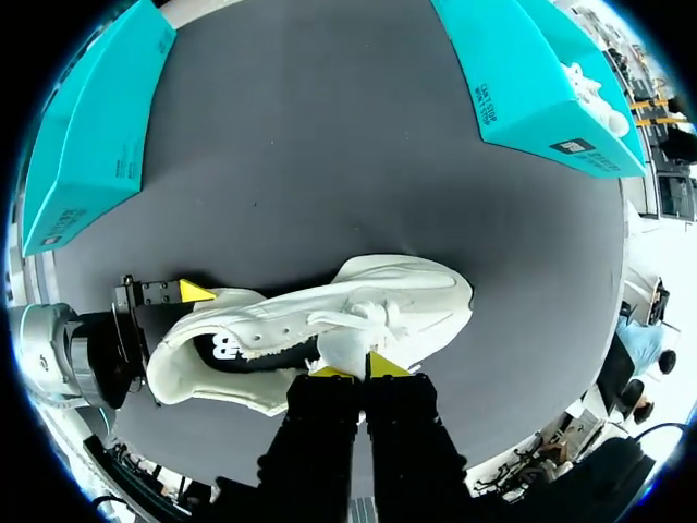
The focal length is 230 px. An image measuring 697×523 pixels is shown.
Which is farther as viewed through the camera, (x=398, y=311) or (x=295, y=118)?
(x=295, y=118)

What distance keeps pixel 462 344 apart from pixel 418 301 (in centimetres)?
14.6

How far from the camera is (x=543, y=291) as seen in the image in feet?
0.867

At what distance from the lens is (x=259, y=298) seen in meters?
0.203

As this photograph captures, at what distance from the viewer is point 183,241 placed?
0.188m

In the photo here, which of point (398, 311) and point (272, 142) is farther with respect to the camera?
point (272, 142)

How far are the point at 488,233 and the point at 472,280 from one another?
57 mm

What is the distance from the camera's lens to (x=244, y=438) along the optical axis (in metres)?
0.246

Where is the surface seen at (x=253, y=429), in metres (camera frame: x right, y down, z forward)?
(-0.160, 0.235, 0.243)

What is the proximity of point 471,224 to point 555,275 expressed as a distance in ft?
0.640

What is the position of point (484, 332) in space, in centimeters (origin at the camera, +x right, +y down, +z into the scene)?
(15.5, 8.3, 25.7)

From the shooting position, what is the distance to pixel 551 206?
0.791 feet

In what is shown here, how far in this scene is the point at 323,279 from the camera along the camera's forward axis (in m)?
0.217

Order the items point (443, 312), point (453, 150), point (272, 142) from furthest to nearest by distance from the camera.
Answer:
point (453, 150) → point (272, 142) → point (443, 312)

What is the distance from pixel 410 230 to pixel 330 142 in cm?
11.6

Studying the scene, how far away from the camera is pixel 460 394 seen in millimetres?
274

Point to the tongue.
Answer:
(346, 347)

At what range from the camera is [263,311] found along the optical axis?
0.147m
